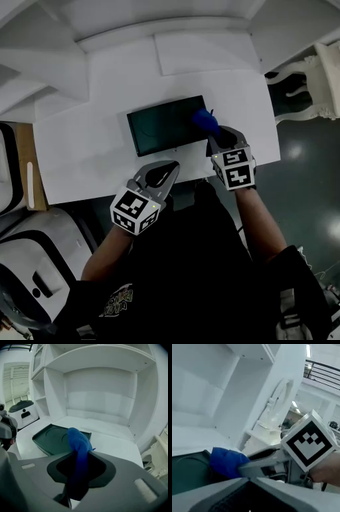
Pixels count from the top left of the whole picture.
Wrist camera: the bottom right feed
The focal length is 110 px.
I need the width of the cloth near <226, 461>. In cm, please. No need to be exact. Tell me briefly.
7 cm or so.
How far is the cloth near <226, 461> from where the picture was taken? In cm, please. No need to be exact. Answer in a sentence.
It's about 23 cm away.
